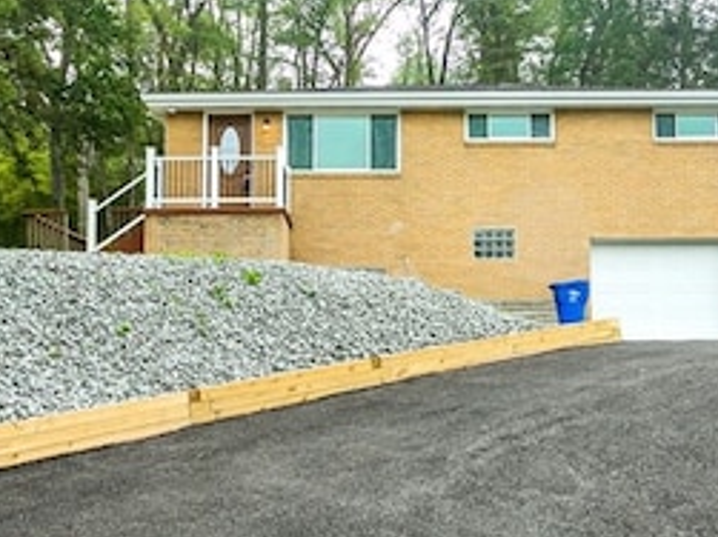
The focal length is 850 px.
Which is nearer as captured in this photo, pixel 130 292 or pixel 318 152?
pixel 130 292

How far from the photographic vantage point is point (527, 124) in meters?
15.2

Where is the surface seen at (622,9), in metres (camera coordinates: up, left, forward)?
(8.15, -8.27, 26.81)

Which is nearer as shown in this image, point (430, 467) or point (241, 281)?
point (430, 467)

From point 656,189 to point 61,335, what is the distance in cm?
1091

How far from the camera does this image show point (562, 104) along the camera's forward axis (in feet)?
49.2

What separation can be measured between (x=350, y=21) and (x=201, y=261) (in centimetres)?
1917

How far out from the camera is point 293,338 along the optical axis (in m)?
8.43

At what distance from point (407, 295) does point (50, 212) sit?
12.1 metres

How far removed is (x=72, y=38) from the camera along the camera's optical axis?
1737 centimetres

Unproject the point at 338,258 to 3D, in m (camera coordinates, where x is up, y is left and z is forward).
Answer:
(0.18, 0.36, 14.92)

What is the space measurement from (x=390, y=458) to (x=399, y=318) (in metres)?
4.42

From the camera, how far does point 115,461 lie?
537 centimetres

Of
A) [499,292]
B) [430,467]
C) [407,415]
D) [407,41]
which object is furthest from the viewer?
[407,41]

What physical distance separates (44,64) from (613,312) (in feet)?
37.0

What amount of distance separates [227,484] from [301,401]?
239 centimetres

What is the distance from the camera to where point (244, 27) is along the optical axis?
90.7 ft

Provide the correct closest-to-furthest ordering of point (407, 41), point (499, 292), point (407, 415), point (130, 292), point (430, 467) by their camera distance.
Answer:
point (430, 467)
point (407, 415)
point (130, 292)
point (499, 292)
point (407, 41)

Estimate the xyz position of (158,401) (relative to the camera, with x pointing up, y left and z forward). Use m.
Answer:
(-0.96, 1.45, 6.15)

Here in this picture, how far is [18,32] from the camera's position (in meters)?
16.6

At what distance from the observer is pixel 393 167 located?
15.1 metres

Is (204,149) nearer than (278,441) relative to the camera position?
No

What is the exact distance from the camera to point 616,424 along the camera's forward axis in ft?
20.1
